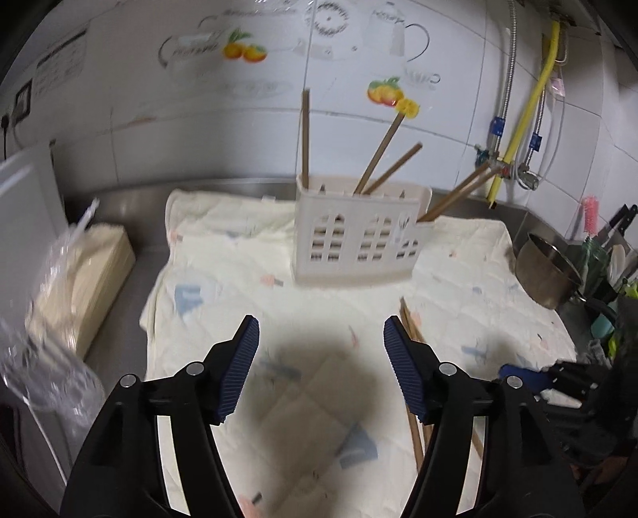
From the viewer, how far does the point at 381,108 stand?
1.120 ft

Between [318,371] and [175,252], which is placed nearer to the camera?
[318,371]

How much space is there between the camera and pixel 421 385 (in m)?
0.07

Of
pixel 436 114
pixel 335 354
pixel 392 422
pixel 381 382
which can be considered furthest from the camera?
pixel 436 114

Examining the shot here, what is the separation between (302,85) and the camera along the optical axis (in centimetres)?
30.1

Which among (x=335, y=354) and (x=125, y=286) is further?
(x=125, y=286)

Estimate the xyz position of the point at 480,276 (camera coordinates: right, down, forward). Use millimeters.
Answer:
(315, 37, 416)

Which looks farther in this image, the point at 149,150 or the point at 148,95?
the point at 149,150

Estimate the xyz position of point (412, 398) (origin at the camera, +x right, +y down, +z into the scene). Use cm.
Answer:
(3.2, 5.1, 7.3)

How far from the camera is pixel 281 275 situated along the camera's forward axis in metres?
0.35

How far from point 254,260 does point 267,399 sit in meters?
0.21

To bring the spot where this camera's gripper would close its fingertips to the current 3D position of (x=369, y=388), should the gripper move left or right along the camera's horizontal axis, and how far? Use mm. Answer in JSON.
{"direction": "right", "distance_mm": 51}

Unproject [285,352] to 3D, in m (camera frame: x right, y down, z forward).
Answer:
(-0.040, 0.105, 0.257)

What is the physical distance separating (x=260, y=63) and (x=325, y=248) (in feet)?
0.95

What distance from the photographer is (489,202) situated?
0.47 metres

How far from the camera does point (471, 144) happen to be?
1.311 feet

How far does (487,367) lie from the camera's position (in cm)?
25.2

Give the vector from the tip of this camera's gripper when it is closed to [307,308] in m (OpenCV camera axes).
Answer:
(-0.019, 0.031, 0.184)

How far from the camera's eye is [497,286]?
0.39m

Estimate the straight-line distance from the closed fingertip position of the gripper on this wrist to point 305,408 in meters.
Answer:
0.14

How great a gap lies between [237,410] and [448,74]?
577 mm

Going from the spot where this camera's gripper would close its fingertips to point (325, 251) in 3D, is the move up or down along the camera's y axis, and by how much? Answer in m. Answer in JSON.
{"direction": "up", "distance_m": 0.043}

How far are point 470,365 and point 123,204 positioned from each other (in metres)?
0.59

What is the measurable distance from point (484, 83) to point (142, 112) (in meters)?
0.62

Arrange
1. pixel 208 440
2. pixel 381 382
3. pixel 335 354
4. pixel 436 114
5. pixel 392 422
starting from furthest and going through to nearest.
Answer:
pixel 436 114, pixel 335 354, pixel 381 382, pixel 392 422, pixel 208 440

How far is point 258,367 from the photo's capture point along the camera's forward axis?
0.773 feet

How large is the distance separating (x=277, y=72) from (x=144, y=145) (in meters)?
0.24
